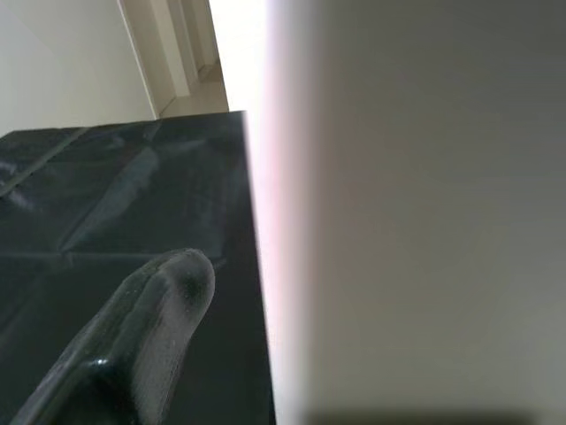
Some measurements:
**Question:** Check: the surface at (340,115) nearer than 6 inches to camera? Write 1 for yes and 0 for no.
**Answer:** 1

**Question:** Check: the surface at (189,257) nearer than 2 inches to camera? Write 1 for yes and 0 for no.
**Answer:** 0

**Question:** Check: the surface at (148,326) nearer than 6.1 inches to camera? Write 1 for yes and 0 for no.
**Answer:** 1

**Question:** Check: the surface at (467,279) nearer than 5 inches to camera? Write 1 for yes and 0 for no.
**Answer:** 1

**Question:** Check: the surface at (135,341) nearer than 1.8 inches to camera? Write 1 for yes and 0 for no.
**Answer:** 0

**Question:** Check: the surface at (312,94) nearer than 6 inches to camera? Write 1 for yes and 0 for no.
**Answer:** 1

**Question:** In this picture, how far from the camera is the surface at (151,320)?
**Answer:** 2.7 inches

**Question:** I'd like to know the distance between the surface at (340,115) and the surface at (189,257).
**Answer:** 1.6 inches

